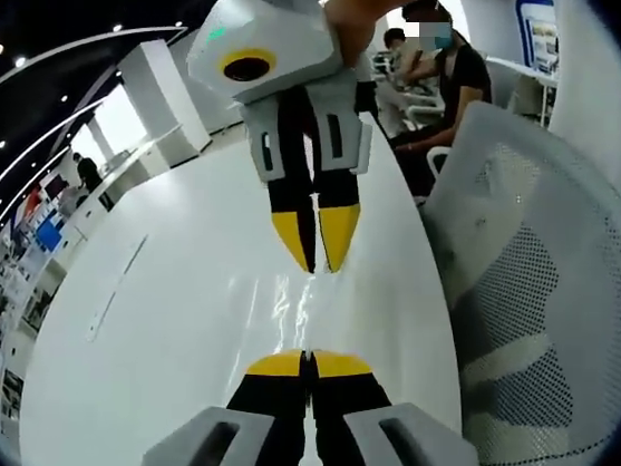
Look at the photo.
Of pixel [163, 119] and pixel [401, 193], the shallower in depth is pixel [401, 193].
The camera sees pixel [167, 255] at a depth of 40cm.
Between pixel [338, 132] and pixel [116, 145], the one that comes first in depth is pixel [338, 132].
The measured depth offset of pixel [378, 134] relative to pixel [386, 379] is 34cm.
